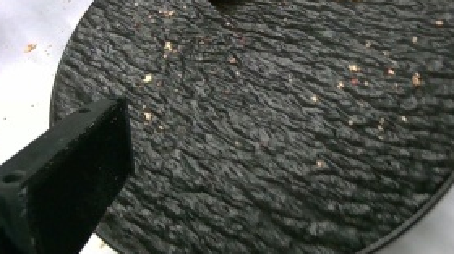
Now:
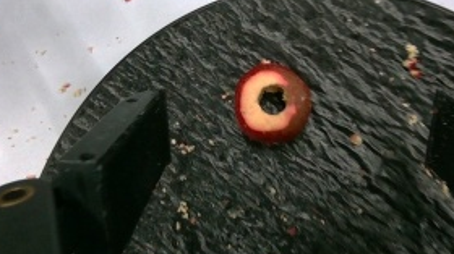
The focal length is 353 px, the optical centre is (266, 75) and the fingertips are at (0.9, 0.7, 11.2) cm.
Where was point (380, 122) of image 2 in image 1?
out of view
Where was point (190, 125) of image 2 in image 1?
out of view
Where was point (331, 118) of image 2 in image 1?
out of view
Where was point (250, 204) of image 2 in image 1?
[213, 35]
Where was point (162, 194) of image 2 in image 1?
[154, 41]
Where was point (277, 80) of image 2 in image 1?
out of view
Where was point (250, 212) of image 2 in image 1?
[214, 39]
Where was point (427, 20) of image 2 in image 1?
out of view
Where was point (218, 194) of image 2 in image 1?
[192, 33]
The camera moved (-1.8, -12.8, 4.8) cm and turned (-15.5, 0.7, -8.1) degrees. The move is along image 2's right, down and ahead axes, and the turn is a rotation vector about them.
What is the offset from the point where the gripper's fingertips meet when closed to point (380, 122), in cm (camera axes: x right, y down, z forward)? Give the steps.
Same point in image 1: out of view, so can't triangulate
Estimated depth ≈ 13.4 cm
Right of the camera = (x - centre x) · depth / focal length = (380 - 266) · 13.4 / 353 = 4.3 cm
Down from the camera = (y - centre y) · depth / focal length = (122 - 75) · 13.4 / 353 = 1.8 cm
From the fingertips = (right, down, depth) - fingertips = (4.3, 1.8, 13.4) - (0.9, 0.7, 11.2) = (3.4, 1.1, 2.2) cm
Between the fingers? no
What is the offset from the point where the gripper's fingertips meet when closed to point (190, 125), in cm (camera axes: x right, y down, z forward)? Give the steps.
Same point in image 1: out of view, so can't triangulate
Estimated depth ≈ 14.3 cm
Right of the camera = (x - centre x) · depth / focal length = (190 - 266) · 14.3 / 353 = -3.1 cm
Down from the camera = (y - centre y) · depth / focal length = (125 - 75) · 14.3 / 353 = 2.0 cm
From the fingertips = (right, down, depth) - fingertips = (-3.1, 2.0, 14.3) - (0.9, 0.7, 11.2) = (-4.0, 1.3, 3.1) cm
Between the fingers? no
